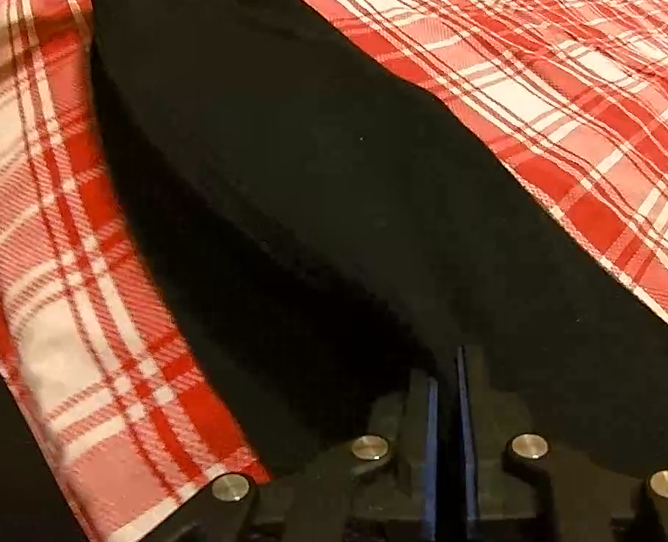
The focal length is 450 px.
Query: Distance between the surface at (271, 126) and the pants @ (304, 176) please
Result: I'd say 35 mm.
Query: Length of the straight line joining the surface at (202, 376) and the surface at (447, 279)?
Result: roughly 101 mm
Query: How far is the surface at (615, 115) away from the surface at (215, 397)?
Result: Straight line: 346 mm.
